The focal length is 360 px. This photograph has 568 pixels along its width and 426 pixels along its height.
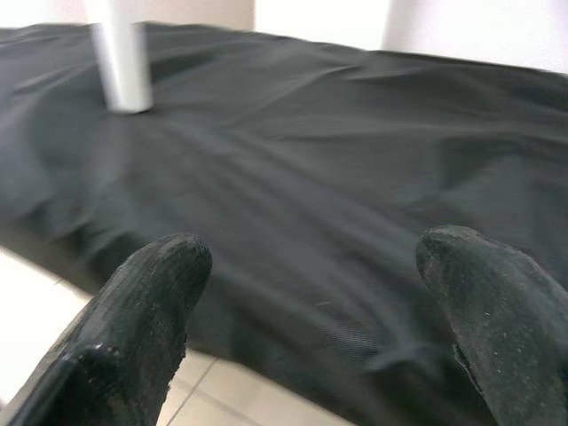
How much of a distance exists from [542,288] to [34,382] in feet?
0.287

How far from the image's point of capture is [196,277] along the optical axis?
0.307 feet

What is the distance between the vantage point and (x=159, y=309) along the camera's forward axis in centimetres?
7.1

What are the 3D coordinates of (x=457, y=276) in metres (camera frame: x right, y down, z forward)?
(0.041, 0.016, 0.083)

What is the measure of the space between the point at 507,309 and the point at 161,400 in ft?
0.236

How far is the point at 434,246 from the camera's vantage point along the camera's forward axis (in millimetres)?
94

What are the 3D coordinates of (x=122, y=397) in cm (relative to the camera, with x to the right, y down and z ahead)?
(-2.7, 3.2, 6.0)

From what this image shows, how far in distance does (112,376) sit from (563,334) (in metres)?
0.073

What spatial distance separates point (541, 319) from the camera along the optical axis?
6.0 centimetres

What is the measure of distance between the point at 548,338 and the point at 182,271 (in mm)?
72

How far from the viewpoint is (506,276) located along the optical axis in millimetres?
69

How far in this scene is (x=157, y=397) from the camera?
0.072m

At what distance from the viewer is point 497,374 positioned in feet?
0.229

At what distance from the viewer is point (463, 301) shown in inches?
3.20

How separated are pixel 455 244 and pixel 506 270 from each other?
0.051ft

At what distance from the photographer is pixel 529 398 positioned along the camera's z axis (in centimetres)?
6.3

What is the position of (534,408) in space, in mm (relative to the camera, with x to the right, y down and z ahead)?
(44, 35, 63)
